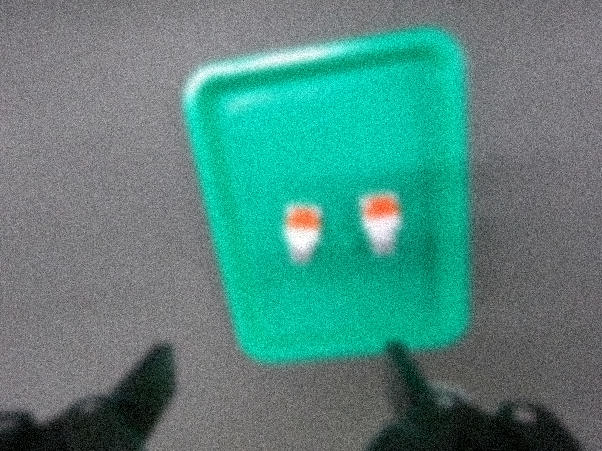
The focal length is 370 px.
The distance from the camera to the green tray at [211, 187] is 37 centimeters.
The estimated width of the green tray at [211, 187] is 27 centimeters.
